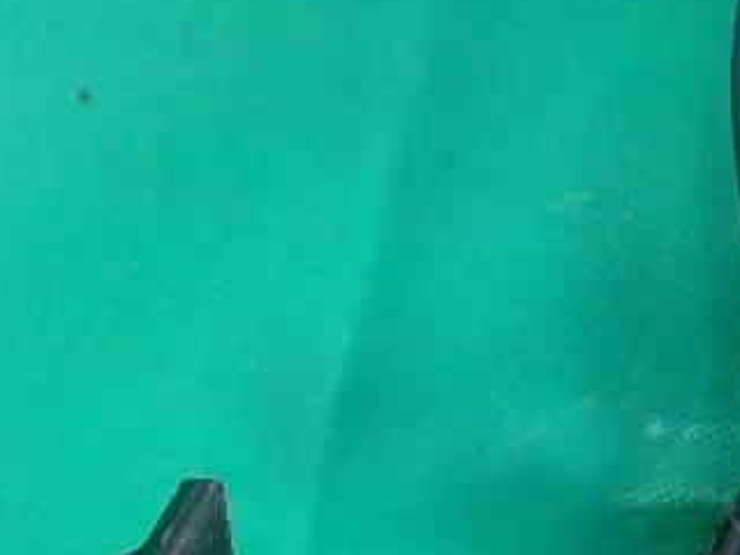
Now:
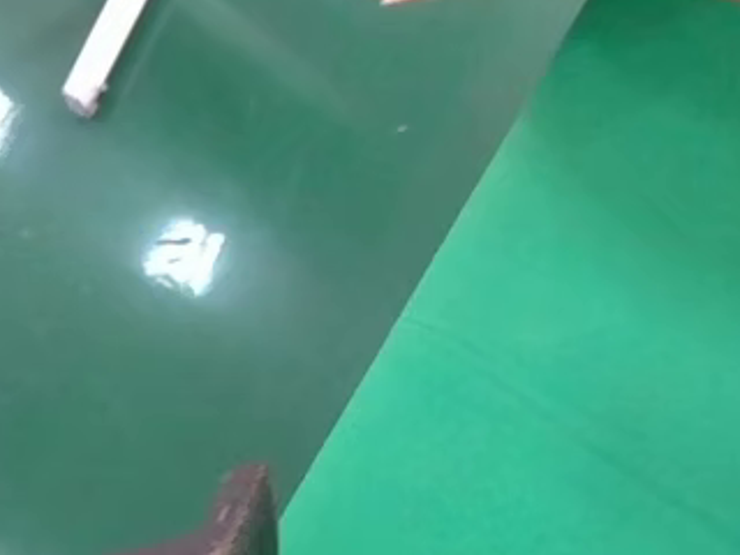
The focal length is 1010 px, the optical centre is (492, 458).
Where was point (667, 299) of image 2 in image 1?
out of view
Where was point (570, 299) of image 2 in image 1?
out of view
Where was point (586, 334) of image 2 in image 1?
out of view
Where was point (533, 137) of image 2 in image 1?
out of view
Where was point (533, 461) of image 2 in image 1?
out of view
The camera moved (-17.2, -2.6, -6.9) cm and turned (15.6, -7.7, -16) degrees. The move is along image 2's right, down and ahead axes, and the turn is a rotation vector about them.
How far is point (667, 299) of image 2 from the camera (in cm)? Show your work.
Same point in image 1: out of view, so can't triangulate
Depth ~ 33.3 cm
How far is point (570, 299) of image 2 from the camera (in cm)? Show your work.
Same point in image 1: out of view, so can't triangulate
Depth ~ 35.2 cm
